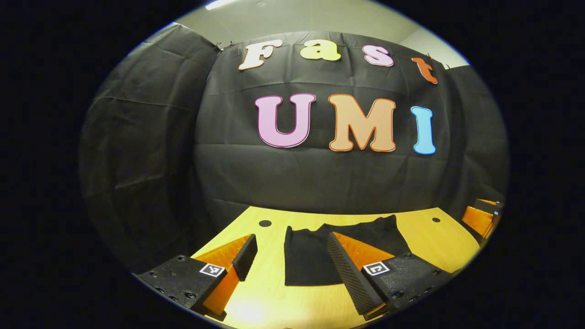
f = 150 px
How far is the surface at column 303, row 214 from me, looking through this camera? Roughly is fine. 24 inches
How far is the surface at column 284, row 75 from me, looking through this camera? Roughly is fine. 25 inches
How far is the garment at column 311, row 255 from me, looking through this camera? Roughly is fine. 13 inches
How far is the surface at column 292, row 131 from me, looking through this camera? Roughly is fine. 26 inches
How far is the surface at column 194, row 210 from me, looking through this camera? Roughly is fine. 27 inches
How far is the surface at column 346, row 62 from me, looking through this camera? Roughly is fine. 22 inches
